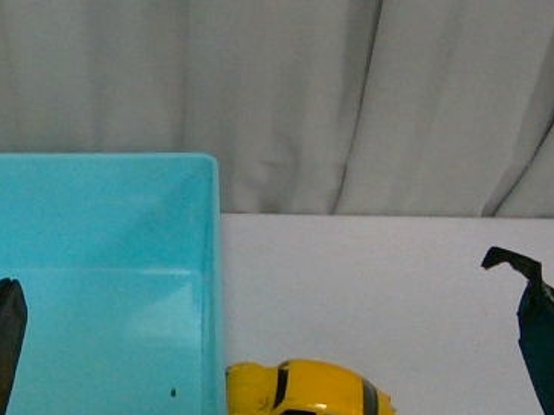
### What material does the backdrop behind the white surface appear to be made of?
The backdrop appears to be made of grey fabric hanging in folds.

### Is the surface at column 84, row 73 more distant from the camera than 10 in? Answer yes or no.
Yes

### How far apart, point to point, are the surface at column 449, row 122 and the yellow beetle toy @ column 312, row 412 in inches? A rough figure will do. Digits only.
10

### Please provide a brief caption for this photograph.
Turquoise bin and yellow toy car

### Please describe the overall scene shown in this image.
A turquoise bin stands on the left side of a white surface, with a yellow and black toy car beside it at the bottom of the view. Grey curtains hang across the background. Dark parts, probably the gripper's fingers, intrude at the left and right edges.

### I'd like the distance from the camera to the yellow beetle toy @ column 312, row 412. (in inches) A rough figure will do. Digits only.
14

